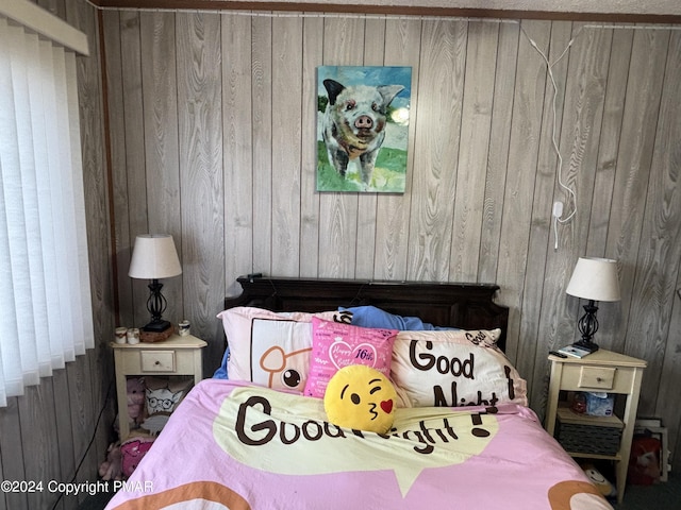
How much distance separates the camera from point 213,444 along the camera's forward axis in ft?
5.05

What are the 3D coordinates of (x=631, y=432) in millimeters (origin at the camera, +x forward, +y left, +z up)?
(2211, -1505, -922)

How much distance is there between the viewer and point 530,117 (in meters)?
2.27

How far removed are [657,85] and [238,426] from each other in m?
2.62

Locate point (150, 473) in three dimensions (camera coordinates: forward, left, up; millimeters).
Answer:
(1386, 616, -709)

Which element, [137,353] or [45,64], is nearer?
[45,64]

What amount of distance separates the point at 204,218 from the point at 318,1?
4.18 feet

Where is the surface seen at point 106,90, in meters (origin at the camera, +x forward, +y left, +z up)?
(2.27, 1.24, 0.87)

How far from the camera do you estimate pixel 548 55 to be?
7.29ft

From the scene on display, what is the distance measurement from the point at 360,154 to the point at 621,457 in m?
2.09

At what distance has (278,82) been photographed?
7.41 feet

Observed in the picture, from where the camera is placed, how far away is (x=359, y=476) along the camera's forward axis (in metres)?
1.39

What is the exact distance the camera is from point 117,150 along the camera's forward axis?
2322mm

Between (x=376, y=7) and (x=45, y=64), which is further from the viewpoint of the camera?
(x=376, y=7)

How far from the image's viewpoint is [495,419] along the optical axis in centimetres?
180

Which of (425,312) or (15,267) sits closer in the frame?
(15,267)

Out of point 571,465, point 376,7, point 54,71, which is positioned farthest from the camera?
point 376,7

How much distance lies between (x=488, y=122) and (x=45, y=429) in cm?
257

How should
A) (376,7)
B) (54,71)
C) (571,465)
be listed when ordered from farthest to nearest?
(376,7) > (54,71) > (571,465)

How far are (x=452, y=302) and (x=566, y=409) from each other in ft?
2.82

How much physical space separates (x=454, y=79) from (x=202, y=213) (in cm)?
154

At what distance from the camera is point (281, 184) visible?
2.35m

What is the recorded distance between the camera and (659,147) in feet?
7.46
